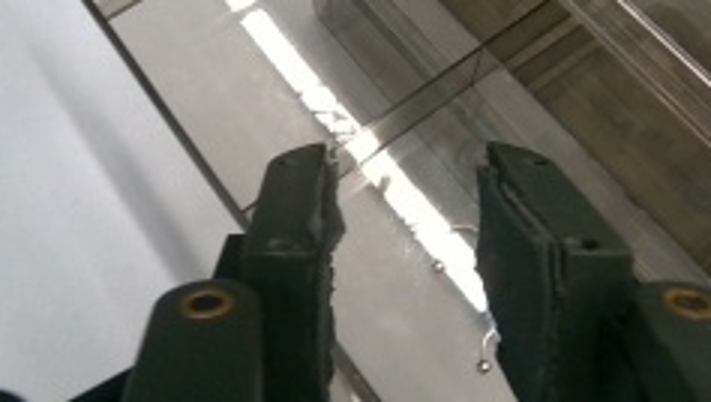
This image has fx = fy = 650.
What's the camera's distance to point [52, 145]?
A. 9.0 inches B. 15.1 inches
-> A. 9.0 inches
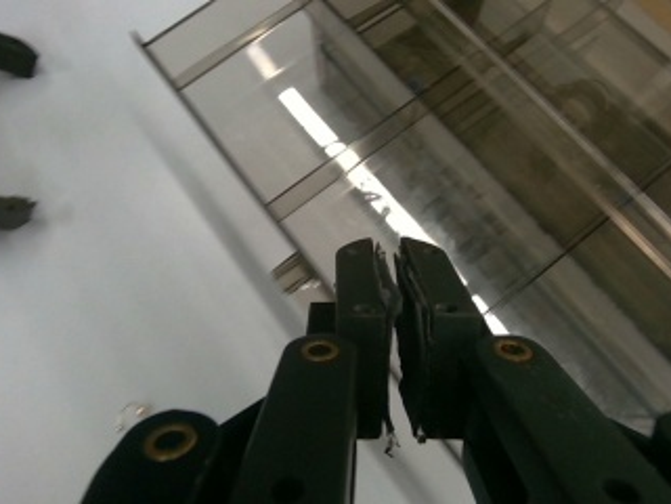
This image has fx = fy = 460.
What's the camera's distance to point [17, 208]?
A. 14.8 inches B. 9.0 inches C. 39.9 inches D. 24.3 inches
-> B. 9.0 inches
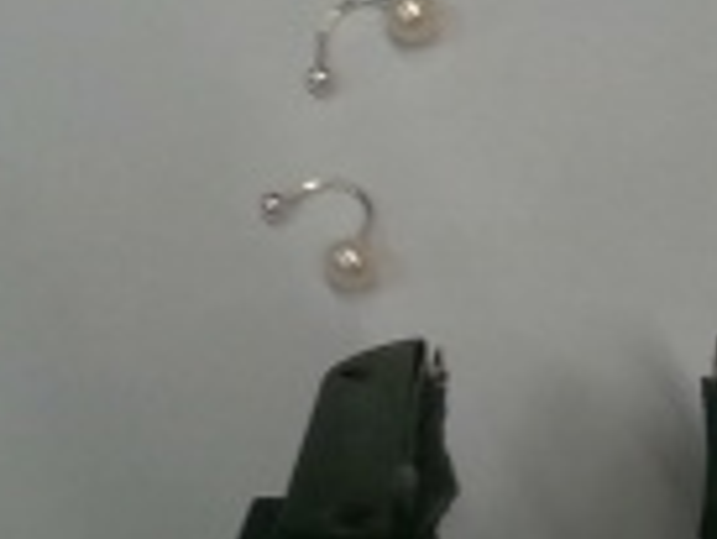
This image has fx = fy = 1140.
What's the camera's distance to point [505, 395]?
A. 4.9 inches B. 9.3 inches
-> A. 4.9 inches
